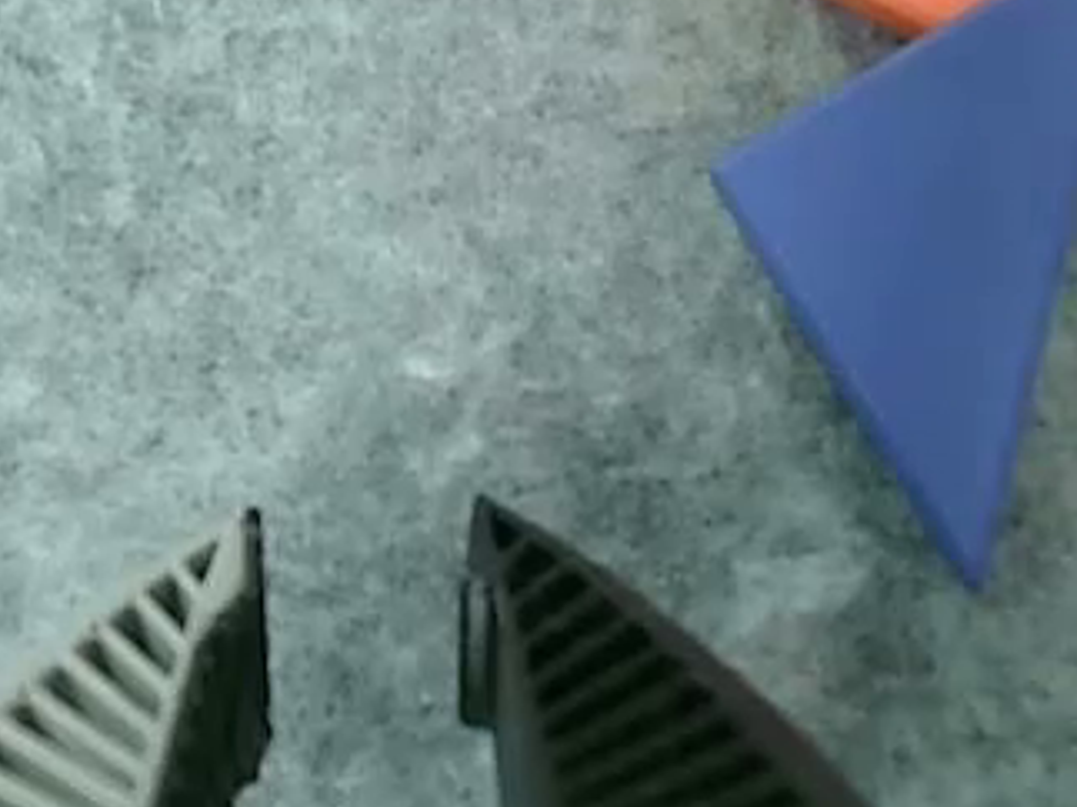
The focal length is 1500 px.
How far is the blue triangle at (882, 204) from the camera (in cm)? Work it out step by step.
True size ≈ 3.3 cm
Edges: (722, 164), (1065, 251)
Size in the image = √((1065 − 722)² + (251 − 164)²) = 354 px
Depth = focal length × true size / size in the image = 1500 × 3.3 / 354 = 14.0 cm
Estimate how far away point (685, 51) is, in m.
0.162
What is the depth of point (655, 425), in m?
0.153
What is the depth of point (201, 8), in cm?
16.5
